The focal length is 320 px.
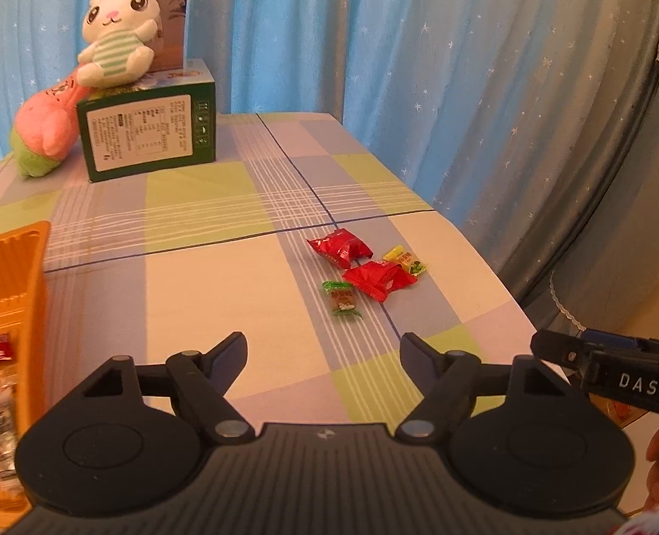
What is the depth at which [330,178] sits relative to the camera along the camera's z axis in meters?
0.453

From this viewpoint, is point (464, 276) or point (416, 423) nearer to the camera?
point (416, 423)

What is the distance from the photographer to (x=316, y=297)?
0.299m

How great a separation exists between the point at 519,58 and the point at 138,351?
3.272 ft

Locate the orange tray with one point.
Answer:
(18, 289)

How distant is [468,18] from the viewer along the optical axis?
53.6 centimetres

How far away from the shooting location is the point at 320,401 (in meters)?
0.228

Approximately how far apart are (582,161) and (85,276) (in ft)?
4.450

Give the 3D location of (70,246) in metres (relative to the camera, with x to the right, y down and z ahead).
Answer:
(-0.298, -0.023, 0.276)

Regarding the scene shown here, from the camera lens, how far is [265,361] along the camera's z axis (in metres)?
0.244

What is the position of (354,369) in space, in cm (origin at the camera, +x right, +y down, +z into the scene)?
(2.0, 8.4, 25.2)

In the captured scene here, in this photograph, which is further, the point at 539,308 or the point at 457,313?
the point at 539,308

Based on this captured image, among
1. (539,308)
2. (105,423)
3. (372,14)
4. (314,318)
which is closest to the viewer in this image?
(105,423)

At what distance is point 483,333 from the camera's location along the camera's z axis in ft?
0.977

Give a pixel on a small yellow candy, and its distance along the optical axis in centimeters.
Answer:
[404, 260], 33.8 centimeters

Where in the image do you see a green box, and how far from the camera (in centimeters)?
(148,130), 35.6 centimeters

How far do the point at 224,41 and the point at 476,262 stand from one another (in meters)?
0.625

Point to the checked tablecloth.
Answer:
[197, 289]

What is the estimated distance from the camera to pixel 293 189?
1.367ft

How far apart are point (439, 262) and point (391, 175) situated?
0.199m

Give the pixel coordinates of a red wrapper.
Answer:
(1, 347)

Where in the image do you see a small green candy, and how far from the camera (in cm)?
(341, 298), 28.5 cm

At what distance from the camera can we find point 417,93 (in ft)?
2.254
